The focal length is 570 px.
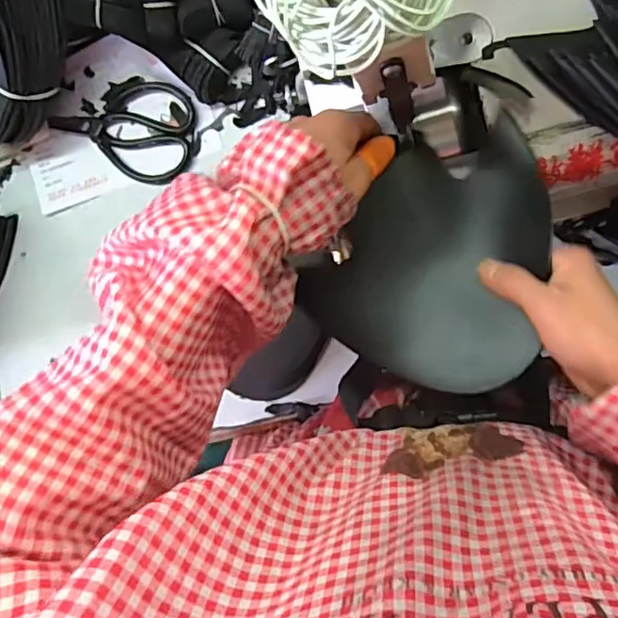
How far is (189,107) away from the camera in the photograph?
0.571 m

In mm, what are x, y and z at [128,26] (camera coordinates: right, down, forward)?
(-163, -257, 513)

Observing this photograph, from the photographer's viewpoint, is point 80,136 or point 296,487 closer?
point 296,487

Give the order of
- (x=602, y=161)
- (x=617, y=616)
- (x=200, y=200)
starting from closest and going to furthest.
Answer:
(x=617, y=616), (x=200, y=200), (x=602, y=161)

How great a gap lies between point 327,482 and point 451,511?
0.081m

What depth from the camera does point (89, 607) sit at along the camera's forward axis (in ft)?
0.786

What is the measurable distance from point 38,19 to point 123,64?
0.092 meters

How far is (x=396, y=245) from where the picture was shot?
15.47 inches

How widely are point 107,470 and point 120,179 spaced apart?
1.274 feet

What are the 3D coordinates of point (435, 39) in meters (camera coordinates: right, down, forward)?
(0.088, -0.187, 0.375)

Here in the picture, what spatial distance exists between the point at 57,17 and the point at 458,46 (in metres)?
0.369

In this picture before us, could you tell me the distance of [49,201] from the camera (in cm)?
62.2

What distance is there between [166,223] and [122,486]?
0.135 m

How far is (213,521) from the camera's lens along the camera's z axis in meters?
0.296

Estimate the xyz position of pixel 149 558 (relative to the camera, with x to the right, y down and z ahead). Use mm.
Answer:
(-67, 104, 265)

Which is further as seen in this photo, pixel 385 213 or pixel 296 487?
pixel 385 213

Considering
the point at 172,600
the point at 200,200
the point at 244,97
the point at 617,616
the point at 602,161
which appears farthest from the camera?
the point at 244,97

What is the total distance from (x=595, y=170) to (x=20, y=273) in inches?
22.77

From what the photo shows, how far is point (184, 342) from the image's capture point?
318mm

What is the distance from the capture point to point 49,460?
297 millimetres

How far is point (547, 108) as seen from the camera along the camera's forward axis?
361 mm

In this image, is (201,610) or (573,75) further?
(573,75)

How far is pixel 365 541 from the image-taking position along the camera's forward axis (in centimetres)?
28.8
